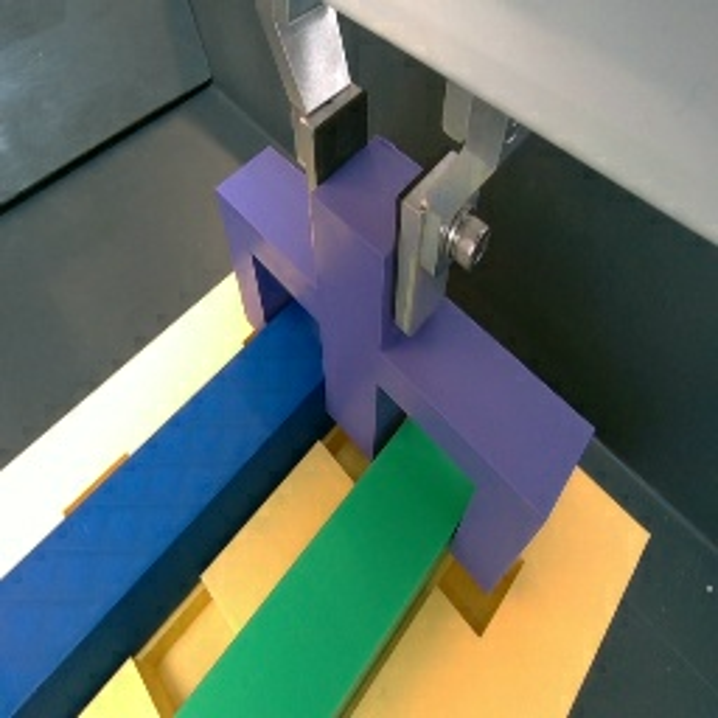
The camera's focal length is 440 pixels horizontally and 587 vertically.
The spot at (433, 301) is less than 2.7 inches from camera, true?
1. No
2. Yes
1
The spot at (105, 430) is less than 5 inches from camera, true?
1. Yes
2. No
2
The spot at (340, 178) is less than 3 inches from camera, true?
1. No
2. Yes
1
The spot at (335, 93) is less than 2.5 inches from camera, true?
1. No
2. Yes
1
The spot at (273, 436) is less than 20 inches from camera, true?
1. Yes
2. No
1
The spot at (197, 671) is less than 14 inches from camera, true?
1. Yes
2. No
1
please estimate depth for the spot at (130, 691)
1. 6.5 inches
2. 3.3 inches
1
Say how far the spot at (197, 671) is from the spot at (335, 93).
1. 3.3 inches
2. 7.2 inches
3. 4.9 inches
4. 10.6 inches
2
